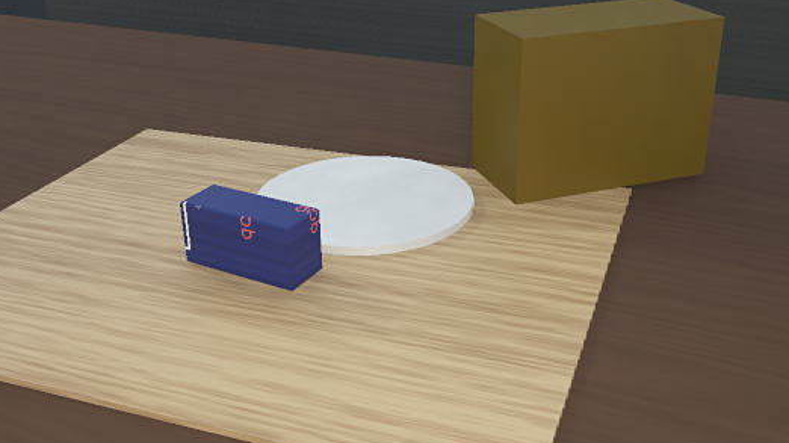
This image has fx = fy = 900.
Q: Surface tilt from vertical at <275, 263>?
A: about 0 deg
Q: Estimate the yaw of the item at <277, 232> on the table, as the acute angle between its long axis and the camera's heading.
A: about 60 deg
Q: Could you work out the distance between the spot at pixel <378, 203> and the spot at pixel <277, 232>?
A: about 8.1 centimetres
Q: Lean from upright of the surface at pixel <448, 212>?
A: about 90 deg
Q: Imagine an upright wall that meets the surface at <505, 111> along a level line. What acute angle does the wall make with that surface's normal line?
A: about 90 deg
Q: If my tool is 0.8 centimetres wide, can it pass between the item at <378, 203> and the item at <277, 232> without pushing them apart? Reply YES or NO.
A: YES
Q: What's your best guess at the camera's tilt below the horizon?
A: about 26 deg
